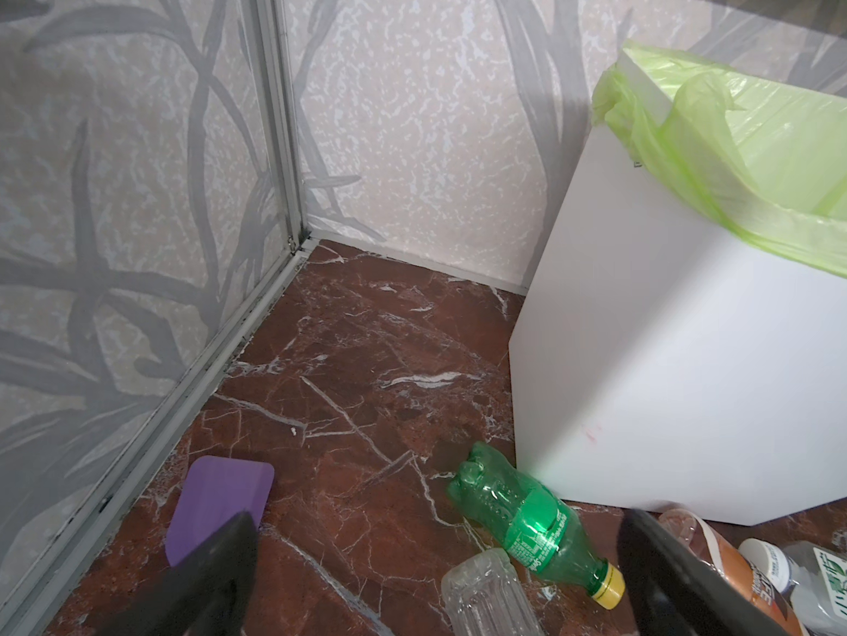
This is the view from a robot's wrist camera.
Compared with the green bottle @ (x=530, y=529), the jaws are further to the left in the image.
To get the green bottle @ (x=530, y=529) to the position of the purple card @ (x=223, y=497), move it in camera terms 0.262 m to the left, 0.020 m up and 0.011 m forward.
